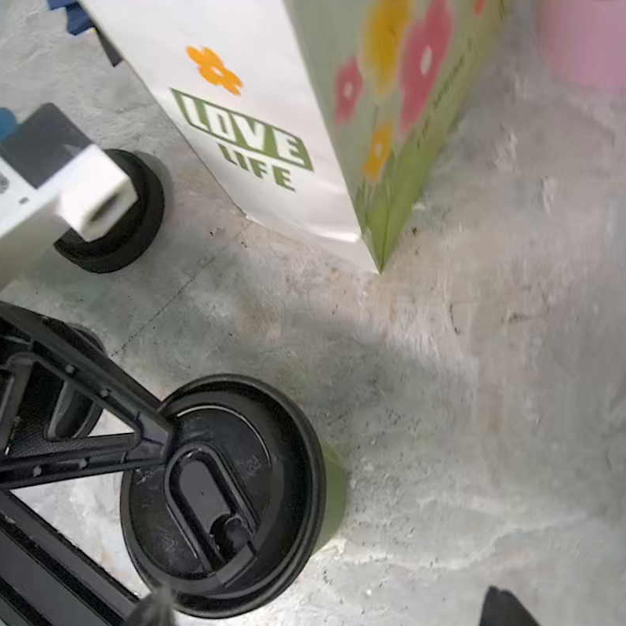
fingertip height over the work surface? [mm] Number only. 213
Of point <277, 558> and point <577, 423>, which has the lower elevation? point <577, 423>
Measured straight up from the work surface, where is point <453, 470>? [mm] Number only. 0
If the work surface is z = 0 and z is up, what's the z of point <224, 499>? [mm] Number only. 121
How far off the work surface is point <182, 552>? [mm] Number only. 120
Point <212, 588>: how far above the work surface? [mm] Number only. 121
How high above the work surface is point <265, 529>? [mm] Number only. 124
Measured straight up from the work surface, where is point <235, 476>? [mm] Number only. 120
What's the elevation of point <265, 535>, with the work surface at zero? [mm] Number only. 124
